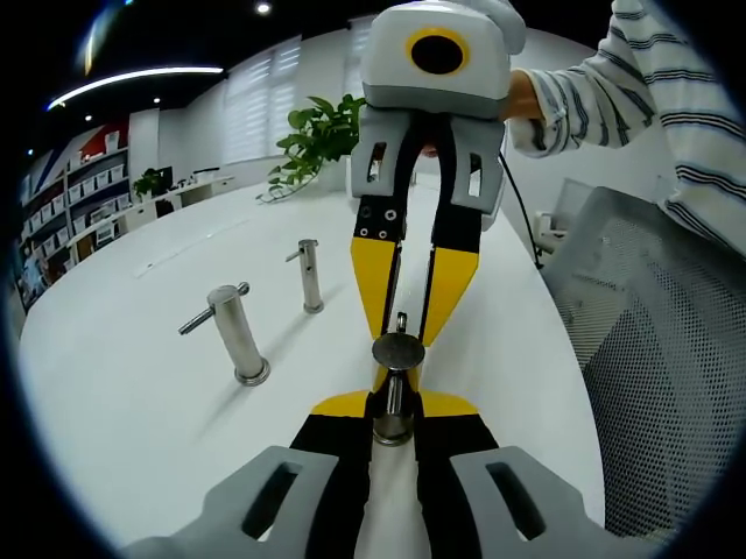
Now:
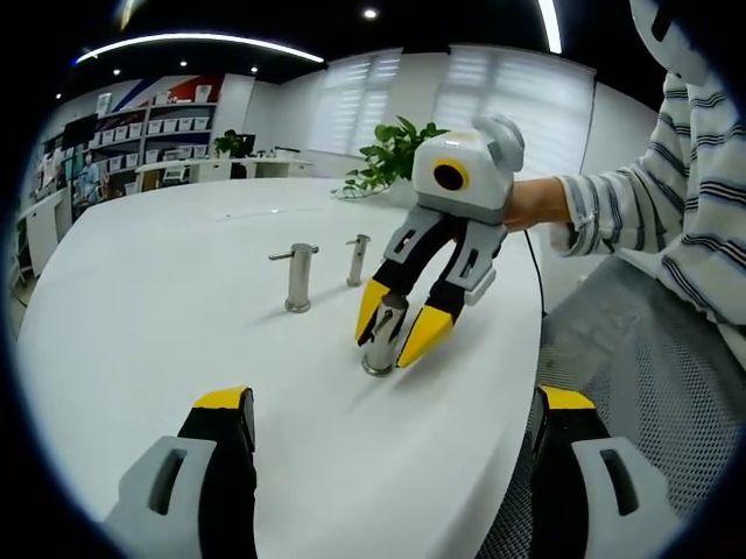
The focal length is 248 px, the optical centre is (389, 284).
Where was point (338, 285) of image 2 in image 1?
[294, 319]
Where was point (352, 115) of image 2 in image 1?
[262, 116]
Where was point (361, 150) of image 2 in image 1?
[279, 144]
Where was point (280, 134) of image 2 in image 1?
[195, 157]
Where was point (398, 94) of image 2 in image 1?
[304, 82]
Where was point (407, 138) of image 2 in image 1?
[324, 117]
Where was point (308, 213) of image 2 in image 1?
[236, 230]
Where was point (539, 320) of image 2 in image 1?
[537, 275]
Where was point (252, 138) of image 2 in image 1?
[169, 170]
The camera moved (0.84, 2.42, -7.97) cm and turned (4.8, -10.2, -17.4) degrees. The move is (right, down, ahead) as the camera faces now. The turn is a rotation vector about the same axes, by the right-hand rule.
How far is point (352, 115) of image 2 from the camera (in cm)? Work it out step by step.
Match in image 1: (262, 116)
Lens distortion: too large to triangulate
Estimated depth ≈ 291.3 cm
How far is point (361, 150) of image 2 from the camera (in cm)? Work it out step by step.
Match in image 1: (279, 144)
Lens distortion: too large to triangulate
Estimated depth ≈ 85.0 cm
